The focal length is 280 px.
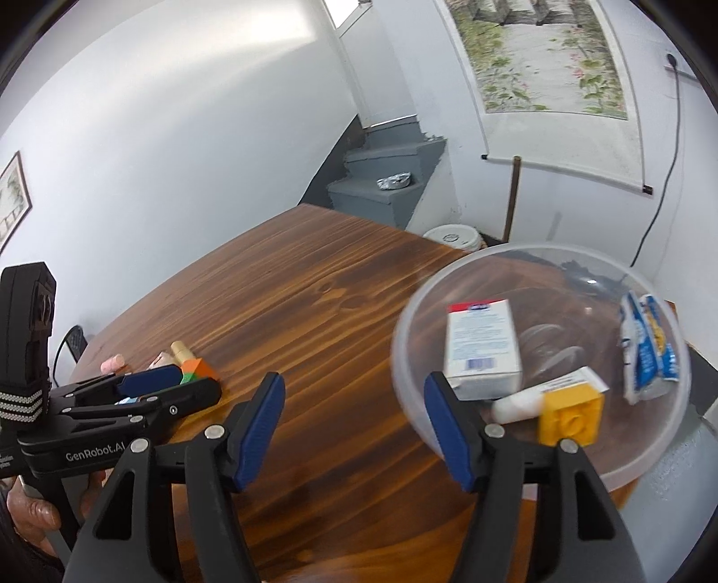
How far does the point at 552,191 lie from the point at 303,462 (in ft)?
3.885

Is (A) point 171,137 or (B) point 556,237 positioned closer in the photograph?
(B) point 556,237

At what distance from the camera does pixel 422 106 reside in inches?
46.81

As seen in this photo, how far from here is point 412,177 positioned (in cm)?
132.9

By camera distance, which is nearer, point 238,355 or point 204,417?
point 204,417

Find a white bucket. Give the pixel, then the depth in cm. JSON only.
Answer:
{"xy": [451, 238], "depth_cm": 127.6}

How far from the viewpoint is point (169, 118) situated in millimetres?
1221

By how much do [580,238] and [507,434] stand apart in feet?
3.773

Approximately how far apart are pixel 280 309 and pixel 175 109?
195.3 centimetres

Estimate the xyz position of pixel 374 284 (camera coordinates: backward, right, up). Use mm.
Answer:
(-317, 24, 26)

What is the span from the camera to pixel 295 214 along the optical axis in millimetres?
772

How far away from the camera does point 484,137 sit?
96.6cm

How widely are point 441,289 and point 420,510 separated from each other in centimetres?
16.7

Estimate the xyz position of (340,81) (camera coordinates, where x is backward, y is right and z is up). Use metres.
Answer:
(-1.609, -0.106, 1.741)

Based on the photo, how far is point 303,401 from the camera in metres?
0.211

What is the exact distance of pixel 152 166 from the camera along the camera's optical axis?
131.7 centimetres

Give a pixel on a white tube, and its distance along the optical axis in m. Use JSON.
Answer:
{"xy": [518, 408], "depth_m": 0.131}

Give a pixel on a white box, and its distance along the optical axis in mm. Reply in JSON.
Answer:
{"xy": [483, 348], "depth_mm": 158}

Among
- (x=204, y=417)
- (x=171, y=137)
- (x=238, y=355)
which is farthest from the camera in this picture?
(x=171, y=137)

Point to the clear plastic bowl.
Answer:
(406, 359)

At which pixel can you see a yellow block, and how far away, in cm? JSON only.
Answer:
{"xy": [570, 415], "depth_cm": 9.9}

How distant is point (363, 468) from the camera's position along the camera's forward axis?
0.151 m

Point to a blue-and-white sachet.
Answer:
[646, 350]
